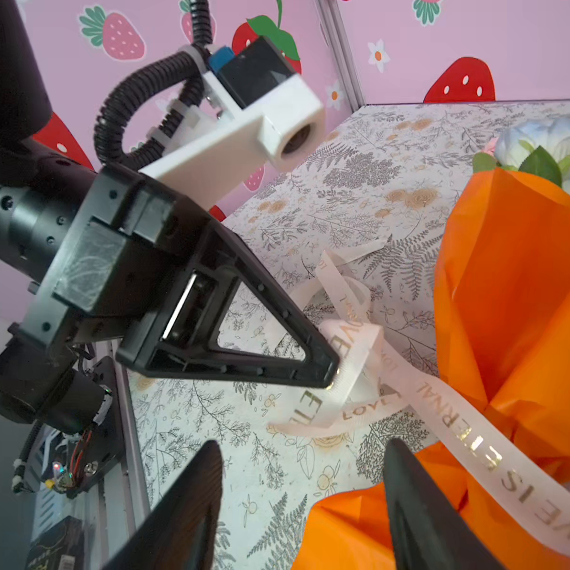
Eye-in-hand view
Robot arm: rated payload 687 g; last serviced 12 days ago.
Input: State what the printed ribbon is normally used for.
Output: It is normally used to tie and decorate gifts or bouquets.
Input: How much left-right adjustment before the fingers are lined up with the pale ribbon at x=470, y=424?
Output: 4 inches to the right
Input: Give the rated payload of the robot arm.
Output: 687 g
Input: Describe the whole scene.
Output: A black robot arm with a camera mounted on it reaches over a table covered in a plant-patterned cloth, its gripper at a pale ribbon printed with lettering. Bright orange wrapping and a pale flower with green leaves are on the right. Pink panels decorated with strawberries and small white flowers stand behind the table.
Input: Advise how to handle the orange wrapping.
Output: Hold it gently to avoid creasing or tearing it.
